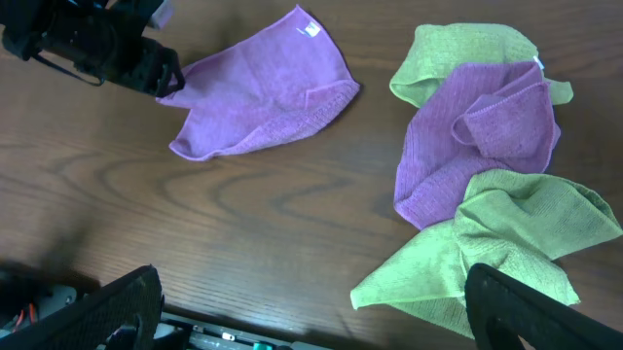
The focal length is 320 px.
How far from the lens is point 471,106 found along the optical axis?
0.36m

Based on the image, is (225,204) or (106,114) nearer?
(225,204)

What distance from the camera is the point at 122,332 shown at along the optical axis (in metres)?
0.08

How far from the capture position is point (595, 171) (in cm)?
37.6

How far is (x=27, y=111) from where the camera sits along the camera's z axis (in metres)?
0.59

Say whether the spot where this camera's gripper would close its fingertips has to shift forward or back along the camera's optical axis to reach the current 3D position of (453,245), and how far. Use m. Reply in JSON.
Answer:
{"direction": "forward", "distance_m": 0.264}

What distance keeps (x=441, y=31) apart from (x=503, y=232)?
25.1 centimetres

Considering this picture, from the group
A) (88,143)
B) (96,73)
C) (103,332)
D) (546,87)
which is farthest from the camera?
(88,143)

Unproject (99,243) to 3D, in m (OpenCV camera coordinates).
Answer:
(-0.314, 0.106, 0.471)

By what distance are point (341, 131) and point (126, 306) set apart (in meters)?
0.40

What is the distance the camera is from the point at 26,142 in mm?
562

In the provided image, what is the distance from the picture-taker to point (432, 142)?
1.346 ft

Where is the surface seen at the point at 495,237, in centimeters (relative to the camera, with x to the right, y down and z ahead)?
(20.5, 7.0, 34.3)

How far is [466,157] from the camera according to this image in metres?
0.38

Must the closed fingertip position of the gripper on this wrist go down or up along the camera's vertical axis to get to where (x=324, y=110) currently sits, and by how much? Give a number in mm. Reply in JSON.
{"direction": "up", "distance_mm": 122}

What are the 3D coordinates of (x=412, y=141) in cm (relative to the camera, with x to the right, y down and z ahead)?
(13.6, -4.2, 41.4)

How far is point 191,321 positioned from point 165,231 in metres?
0.13

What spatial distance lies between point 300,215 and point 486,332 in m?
0.35

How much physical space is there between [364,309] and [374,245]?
0.08 meters

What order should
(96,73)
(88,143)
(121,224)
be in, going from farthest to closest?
(88,143) → (121,224) → (96,73)

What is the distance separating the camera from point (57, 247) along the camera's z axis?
18.99 inches

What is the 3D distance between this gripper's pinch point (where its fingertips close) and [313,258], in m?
0.32

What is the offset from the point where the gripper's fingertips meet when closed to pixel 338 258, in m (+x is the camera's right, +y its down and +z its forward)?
(0.038, 0.073, 0.307)

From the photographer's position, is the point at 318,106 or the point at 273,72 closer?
the point at 318,106

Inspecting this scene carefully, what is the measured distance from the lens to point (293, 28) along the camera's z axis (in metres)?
0.53

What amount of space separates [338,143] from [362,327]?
239mm

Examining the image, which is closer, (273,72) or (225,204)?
(225,204)
